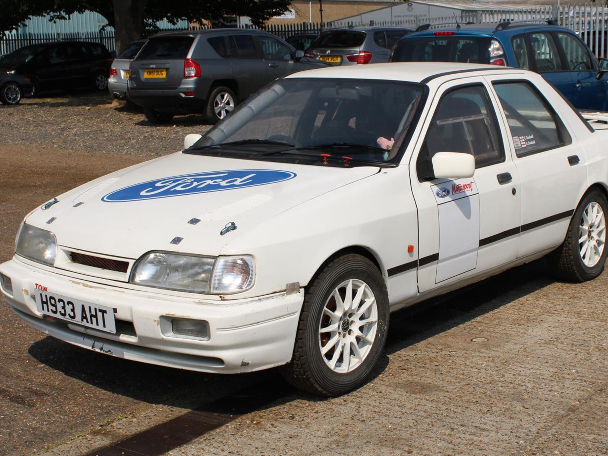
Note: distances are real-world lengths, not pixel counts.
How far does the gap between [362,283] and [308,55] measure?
15.9m

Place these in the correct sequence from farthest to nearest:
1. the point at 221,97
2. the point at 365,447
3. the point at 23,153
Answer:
the point at 221,97 → the point at 23,153 → the point at 365,447

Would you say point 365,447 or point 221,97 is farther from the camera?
point 221,97

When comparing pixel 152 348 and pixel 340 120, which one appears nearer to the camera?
pixel 152 348

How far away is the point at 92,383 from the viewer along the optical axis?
449 cm

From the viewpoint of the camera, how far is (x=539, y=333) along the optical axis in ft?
16.9

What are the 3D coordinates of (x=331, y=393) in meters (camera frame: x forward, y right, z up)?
(4.19, 0.13, -0.82)

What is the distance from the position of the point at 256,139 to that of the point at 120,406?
74.2 inches

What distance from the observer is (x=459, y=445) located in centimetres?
368

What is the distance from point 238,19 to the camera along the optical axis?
33.4m

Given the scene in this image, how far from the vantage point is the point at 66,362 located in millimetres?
4789

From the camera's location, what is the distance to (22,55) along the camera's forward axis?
25632 mm

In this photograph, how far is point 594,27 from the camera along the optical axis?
57.7ft

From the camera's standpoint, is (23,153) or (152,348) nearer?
(152,348)

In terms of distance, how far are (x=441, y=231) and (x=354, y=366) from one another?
0.95m

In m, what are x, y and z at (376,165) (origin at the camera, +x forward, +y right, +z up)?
(4.61, 0.40, 0.34)

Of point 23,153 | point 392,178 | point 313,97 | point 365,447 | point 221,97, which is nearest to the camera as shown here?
point 365,447

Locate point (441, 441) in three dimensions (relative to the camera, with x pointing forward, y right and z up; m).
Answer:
(3.73, 0.61, -0.95)

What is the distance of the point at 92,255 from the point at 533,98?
3.31 meters

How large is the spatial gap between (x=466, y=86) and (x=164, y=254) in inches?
93.0

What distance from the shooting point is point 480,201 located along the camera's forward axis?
195 inches

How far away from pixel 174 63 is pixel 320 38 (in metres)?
5.07

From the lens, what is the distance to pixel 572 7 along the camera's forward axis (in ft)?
57.9
